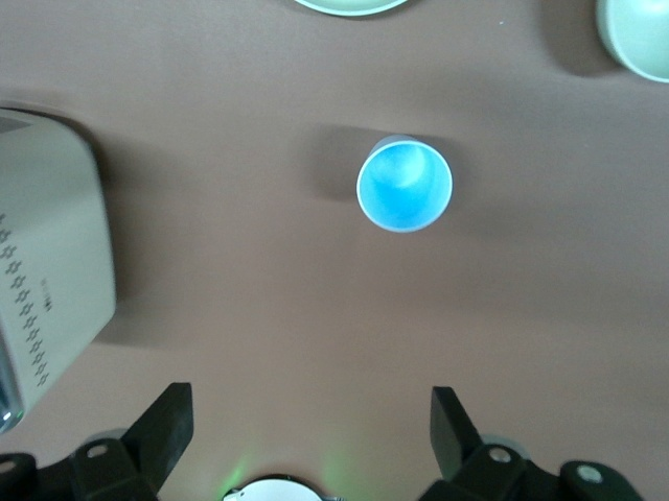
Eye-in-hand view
Which is nearer in depth, the spot at pixel (225,320) or the toaster near (47,271)?
A. the spot at pixel (225,320) B. the toaster near (47,271)
B
Let me know whether the spot at pixel (74,431) is farther from the camera than 30 centimeters.
A. Yes B. No
A
In three-dimensional space, how far apart are the spot at pixel (237,136) and the toaster near (47,271)?
A. 3 centimeters B. 5 centimeters C. 21 centimeters D. 11 centimeters
C
What's the straight distance from the spot at pixel (74,431) over to the spot at pixel (148,409)?
A. 63 centimeters B. 258 centimeters C. 31 centimeters D. 128 centimeters
A
What distance is the spot at pixel (148,409) from the camera at?
A. 28 centimeters B. 60 centimeters C. 13 centimeters
C
